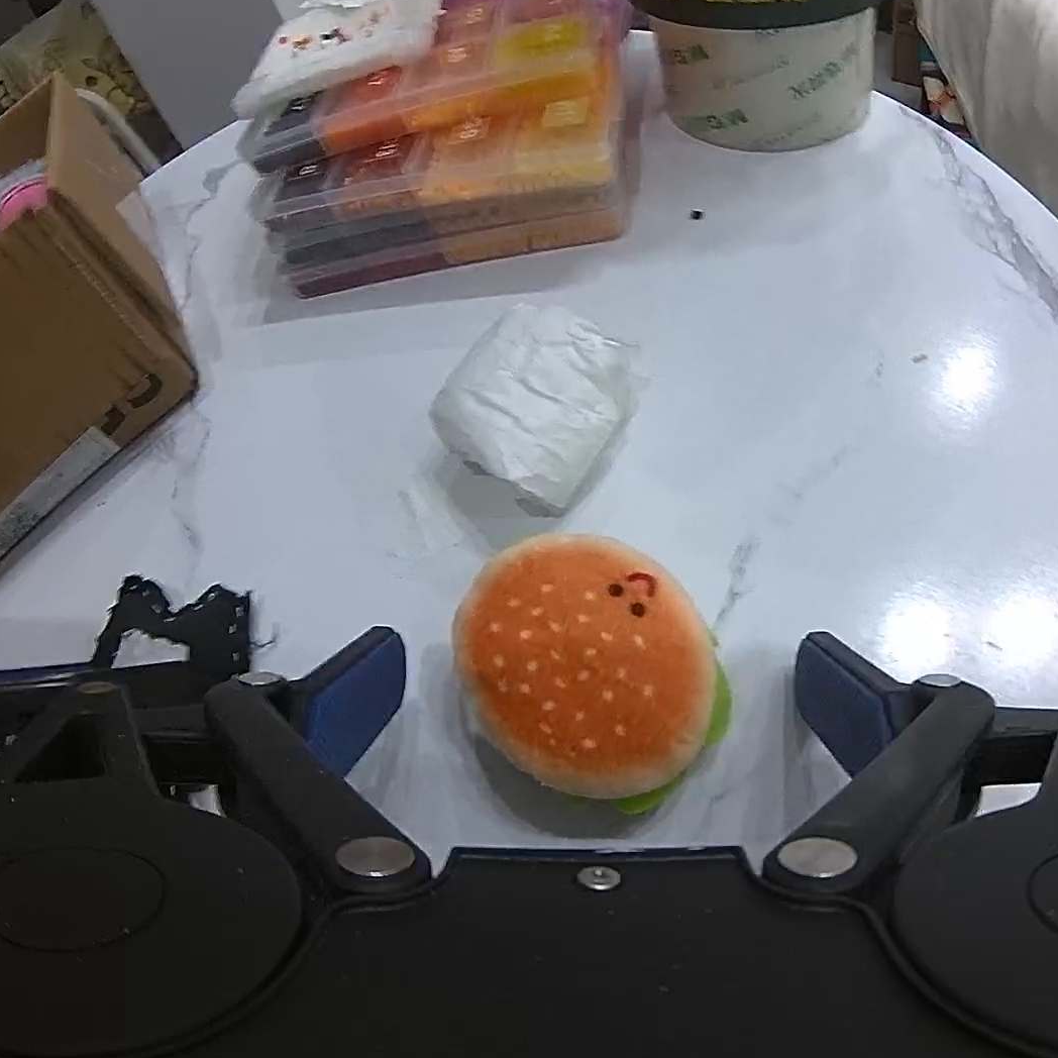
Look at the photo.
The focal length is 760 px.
**Question:** The plush hamburger at (586, 659): how wide? Answer in metres.
**Answer:** 0.05 m

**Question:** What distance separates the plush hamburger at (586, 659) from the camera? Answer in metres.
**Answer:** 0.12 m

